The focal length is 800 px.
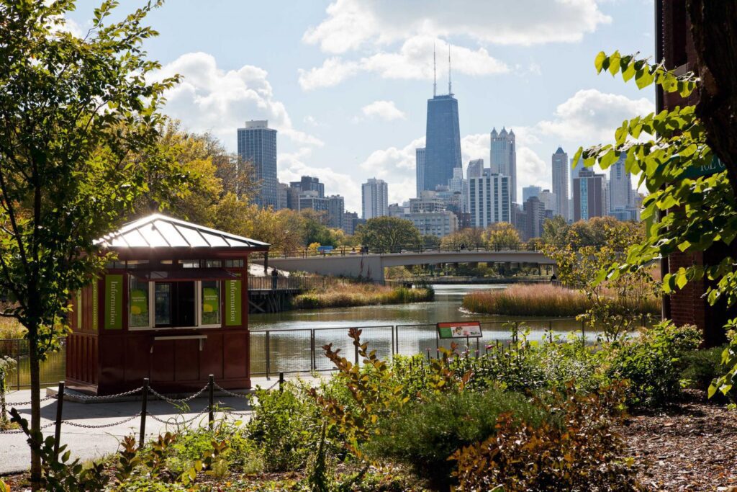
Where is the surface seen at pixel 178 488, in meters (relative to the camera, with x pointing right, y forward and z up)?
(-1.60, 6.69, -2.04)

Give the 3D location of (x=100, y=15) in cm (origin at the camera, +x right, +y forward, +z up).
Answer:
(-264, 783, 226)

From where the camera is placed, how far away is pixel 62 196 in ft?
23.8

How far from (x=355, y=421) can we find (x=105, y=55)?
4.35 meters

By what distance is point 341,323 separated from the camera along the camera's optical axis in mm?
42406

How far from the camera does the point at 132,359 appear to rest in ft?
49.4

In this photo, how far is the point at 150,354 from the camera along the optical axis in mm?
15172

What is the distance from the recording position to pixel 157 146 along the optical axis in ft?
26.8

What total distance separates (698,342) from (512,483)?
7.94m

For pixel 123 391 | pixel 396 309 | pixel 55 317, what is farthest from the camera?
pixel 396 309

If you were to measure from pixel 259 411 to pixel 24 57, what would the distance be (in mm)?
4734

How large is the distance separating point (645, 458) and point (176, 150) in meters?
5.47

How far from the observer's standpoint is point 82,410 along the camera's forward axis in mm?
14062

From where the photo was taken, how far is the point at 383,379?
336 inches

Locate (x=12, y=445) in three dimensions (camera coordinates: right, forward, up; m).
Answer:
(-4.70, 10.52, -2.63)

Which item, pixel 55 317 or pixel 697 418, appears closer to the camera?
pixel 55 317

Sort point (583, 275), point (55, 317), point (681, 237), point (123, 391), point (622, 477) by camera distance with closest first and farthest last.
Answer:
point (681, 237), point (622, 477), point (55, 317), point (123, 391), point (583, 275)

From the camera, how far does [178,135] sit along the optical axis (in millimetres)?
51531

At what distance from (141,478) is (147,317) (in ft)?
28.1

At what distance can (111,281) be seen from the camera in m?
14.9

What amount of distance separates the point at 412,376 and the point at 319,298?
4864 cm

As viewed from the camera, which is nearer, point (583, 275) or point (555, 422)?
point (555, 422)
